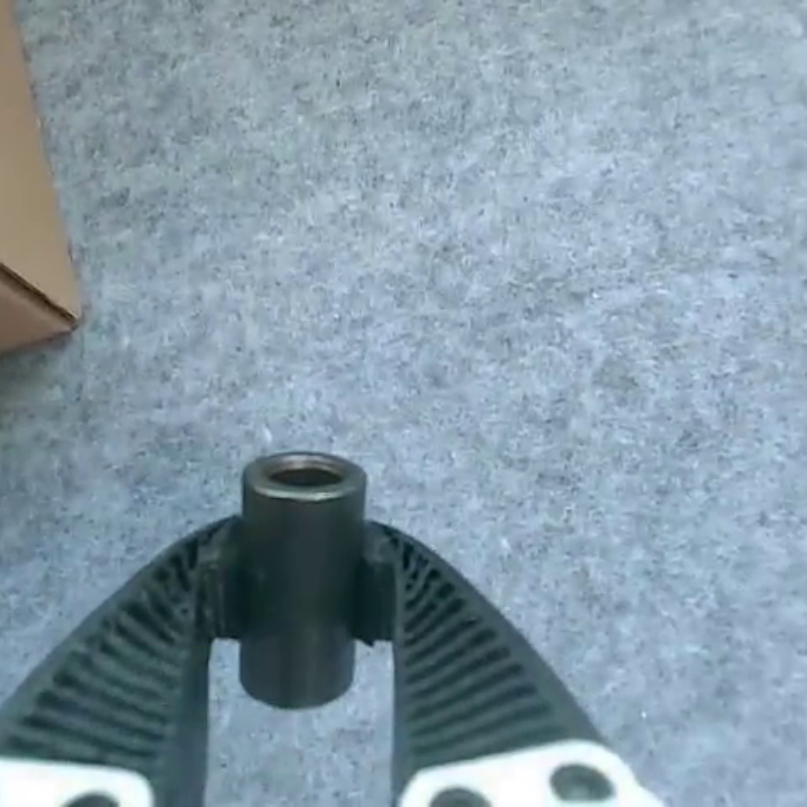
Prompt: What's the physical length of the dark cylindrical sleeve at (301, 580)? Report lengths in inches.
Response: 1.6

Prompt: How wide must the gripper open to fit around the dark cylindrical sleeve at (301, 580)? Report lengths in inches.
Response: 0.7

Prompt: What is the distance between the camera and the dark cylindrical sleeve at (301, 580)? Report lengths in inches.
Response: 4.5

